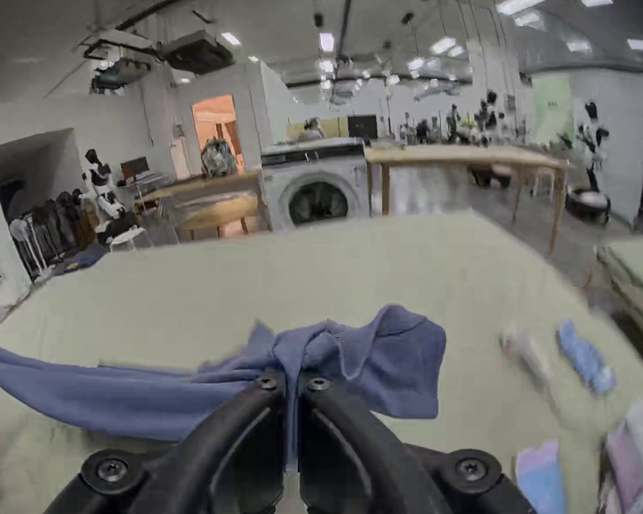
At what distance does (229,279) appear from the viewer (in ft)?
2.177

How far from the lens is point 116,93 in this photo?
3.853m

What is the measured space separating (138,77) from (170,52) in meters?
1.413

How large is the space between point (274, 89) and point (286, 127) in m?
1.270

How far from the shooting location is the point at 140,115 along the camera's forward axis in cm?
446.6

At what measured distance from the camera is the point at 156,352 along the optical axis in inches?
16.47

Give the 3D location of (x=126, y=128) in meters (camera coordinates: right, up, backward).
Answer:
(-4.507, 3.117, -4.194)

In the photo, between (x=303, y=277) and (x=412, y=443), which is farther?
(x=303, y=277)

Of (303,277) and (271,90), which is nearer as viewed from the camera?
(303,277)

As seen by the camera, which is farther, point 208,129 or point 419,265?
point 208,129

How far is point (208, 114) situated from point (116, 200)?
3.762m

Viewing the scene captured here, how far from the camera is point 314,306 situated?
1.717 ft

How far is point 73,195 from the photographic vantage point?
2878 mm

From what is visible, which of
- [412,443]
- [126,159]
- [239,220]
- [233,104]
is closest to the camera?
[412,443]

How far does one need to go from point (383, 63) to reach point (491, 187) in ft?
20.394

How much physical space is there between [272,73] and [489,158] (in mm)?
6815

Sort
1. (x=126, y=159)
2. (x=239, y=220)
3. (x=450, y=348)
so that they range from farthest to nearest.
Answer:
(x=126, y=159) → (x=239, y=220) → (x=450, y=348)

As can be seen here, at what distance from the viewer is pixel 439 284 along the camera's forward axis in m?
0.536

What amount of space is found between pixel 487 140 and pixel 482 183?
716 millimetres

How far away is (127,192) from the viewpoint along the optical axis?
172.49 inches

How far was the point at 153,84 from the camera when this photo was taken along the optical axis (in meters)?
4.200

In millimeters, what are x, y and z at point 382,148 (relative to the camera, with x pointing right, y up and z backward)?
(451, 770, -1667)

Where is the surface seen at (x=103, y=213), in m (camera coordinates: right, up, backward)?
(-4.373, 0.910, -3.742)
